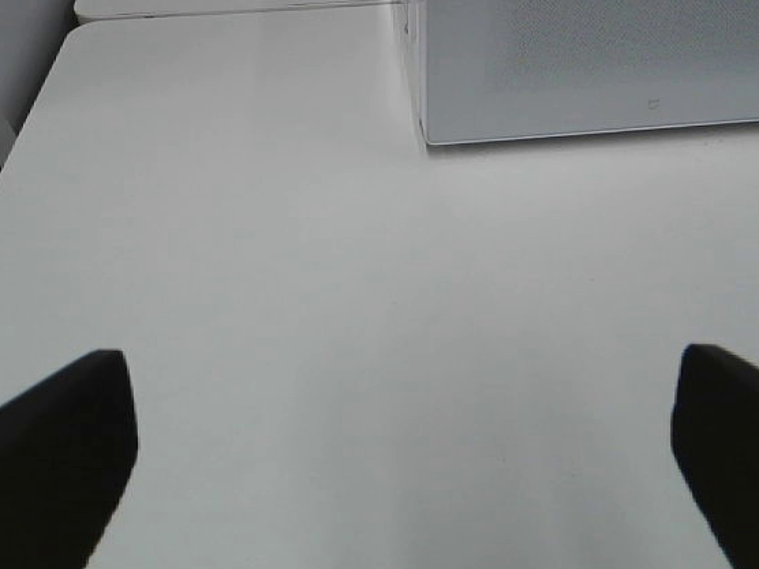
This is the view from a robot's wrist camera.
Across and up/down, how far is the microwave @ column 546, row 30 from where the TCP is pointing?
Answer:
right by 101 millimeters / up by 30 millimeters
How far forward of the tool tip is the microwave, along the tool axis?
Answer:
373 millimeters
